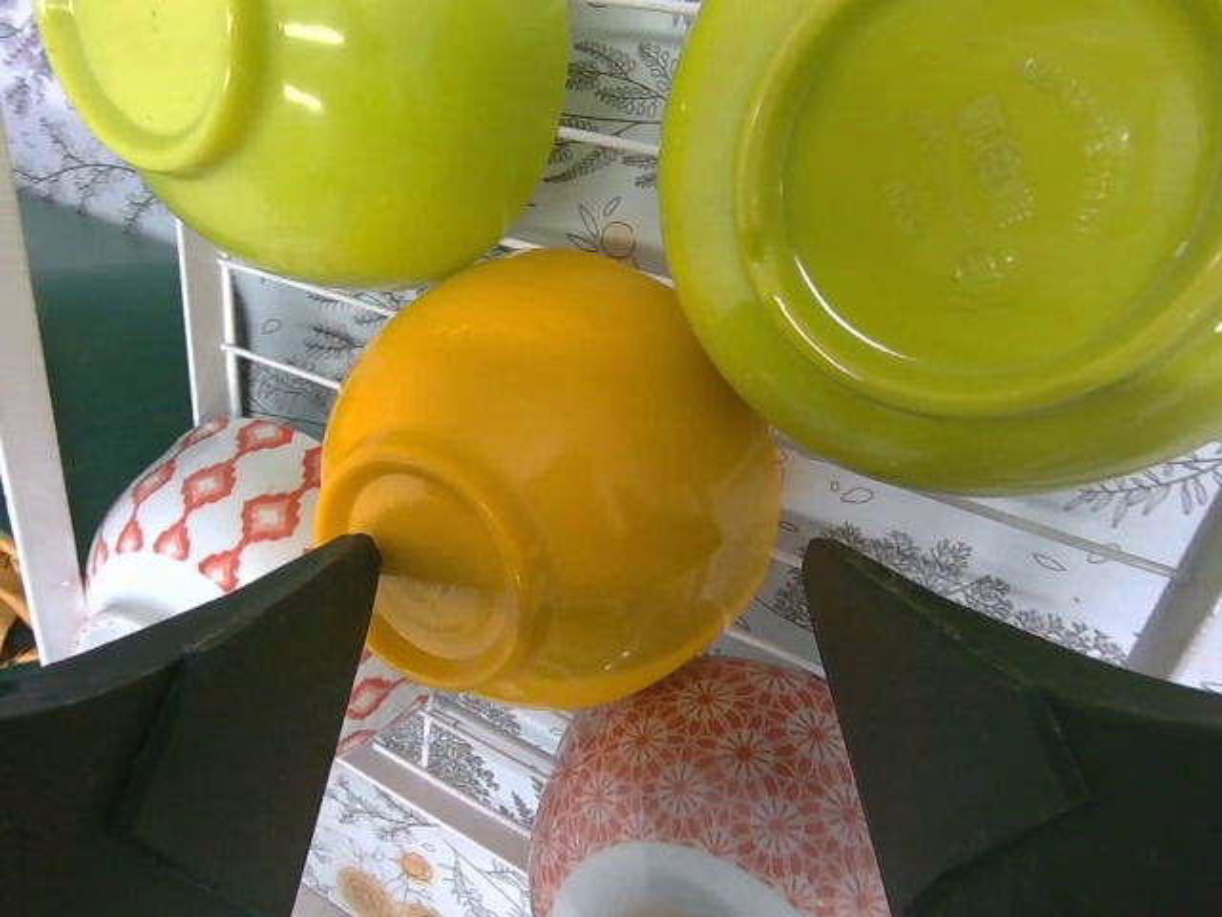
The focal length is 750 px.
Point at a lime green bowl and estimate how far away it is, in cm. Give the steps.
Position in the image: (350, 144)
Edge pixels: (102, 143), (550, 143)
Size in pixels = 550 - 102 = 448 px
Physical size ~ 8.8 cm
Depth = focal length * physical size / size in pixels = 750 * 8.8 / 448 = 14.7 cm
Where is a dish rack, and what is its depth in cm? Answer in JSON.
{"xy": [1159, 577], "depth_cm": 18.0}
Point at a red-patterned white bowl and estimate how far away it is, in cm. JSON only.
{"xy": [701, 793], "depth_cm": 15.7}
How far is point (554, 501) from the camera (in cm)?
13.5
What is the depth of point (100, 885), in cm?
7.2
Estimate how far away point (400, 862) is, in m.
0.369
